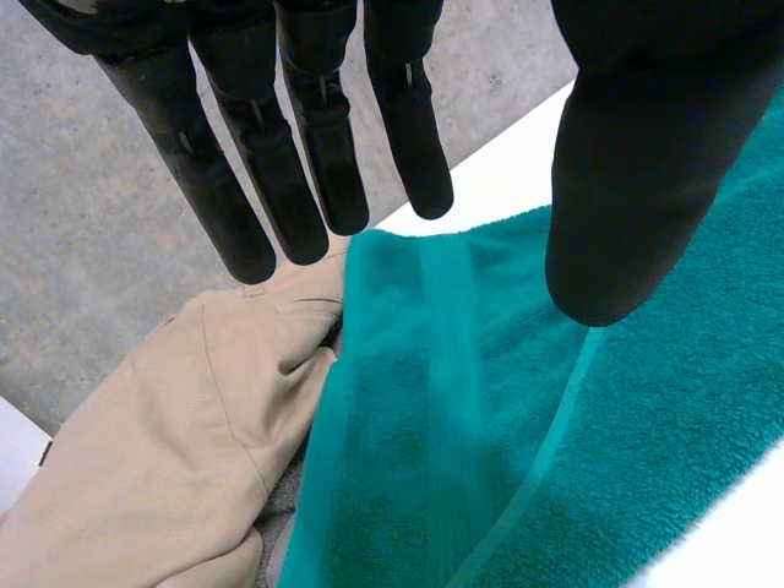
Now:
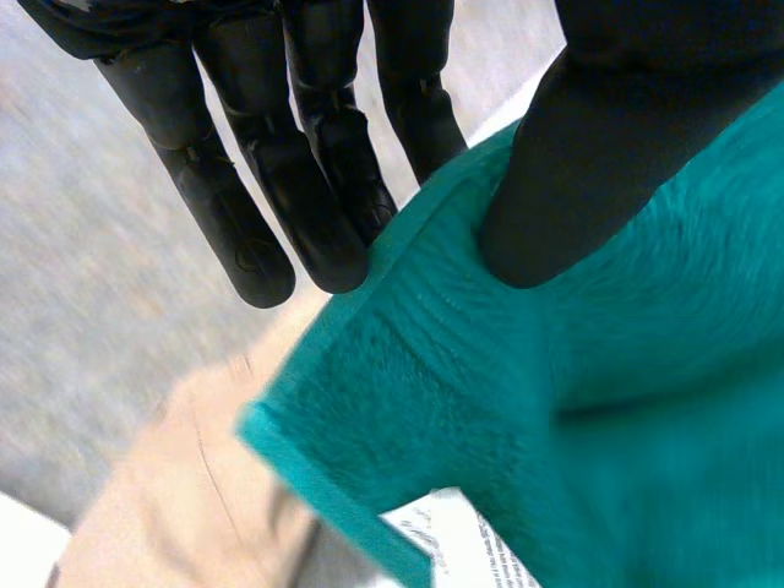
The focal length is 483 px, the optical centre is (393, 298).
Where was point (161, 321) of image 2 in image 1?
[180, 256]
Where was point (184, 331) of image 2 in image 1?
[201, 269]
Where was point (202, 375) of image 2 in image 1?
[215, 293]
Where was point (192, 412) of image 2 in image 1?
[201, 319]
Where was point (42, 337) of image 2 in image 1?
[64, 253]
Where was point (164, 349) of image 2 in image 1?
[180, 284]
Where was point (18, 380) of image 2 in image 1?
[36, 292]
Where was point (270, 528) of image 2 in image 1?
[264, 428]
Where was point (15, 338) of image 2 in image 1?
[38, 250]
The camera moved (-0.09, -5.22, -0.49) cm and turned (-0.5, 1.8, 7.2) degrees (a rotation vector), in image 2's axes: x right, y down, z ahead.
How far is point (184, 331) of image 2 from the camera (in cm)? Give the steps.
In image 1: (201, 269)
Lens distortion: small
With the camera's turn undone = (201, 269) rotated by (0.5, -1.8, -7.2) degrees = (181, 290)
Shift in y = 290 - 331 = -41 px
Pixels from centre = 290 - 298 = -8 px
Depth = (focal length * move down - pixels from centre * move ahead) / shift = (483 * (-5.22) - (-8) * (-0.49)) / (-41) = (-2521.26 - 3.92) / (-41) = -2525.18 / (-41) = 61.6 cm
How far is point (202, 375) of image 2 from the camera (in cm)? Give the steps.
In image 1: (215, 293)
Lens distortion: small
With the camera's turn undone = (215, 293) rotated by (0.5, -1.8, -7.2) degrees = (198, 312)
Shift in y = 312 - 375 = -63 px
Pixels from centre = 312 - 298 = 14 px
Depth = (focal length * move down - pixels from centre * move ahead) / shift = (483 * (-5.22) - 14 * (-0.49)) / (-63) = (-2521.26 - (-6.86)) / (-63) = -2514.4 / (-63) = 39.9 cm
